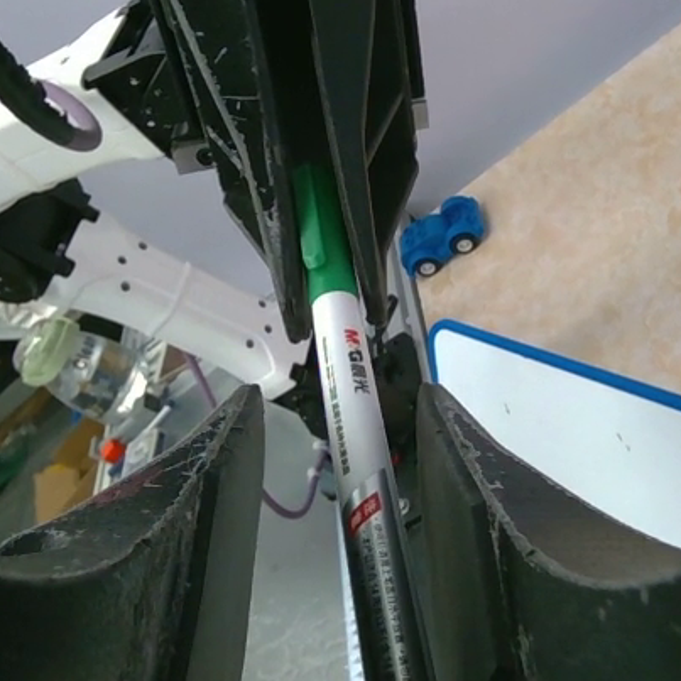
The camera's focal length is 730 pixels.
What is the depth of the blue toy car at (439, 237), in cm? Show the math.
Actual size ≈ 9.5 cm
Edges: (403, 261), (481, 211)
Apparent size = √((481 - 403)² + (261 - 211)²) = 93 px
Distance = focal length × actual size / apparent size = 730 × 9.5 / 93 = 74.6 cm
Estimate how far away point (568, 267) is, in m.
0.640
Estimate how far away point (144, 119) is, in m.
0.332
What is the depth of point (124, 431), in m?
1.050
